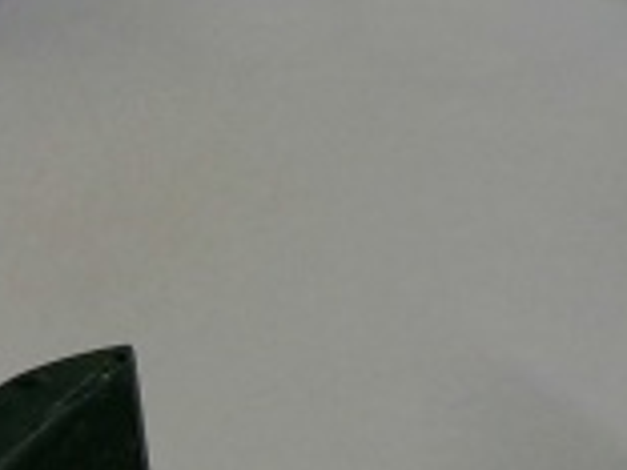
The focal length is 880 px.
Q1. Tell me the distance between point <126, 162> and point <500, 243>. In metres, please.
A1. It comes to 0.122 m.

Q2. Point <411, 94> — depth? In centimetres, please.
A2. 23.6 cm, roughly.

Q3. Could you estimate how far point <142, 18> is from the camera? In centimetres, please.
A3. Depth: 32.3 cm.

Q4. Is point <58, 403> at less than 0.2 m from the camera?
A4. yes

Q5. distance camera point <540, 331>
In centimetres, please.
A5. 16.7 cm, roughly.

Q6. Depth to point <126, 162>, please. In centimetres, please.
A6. Maybe 26.5 cm.

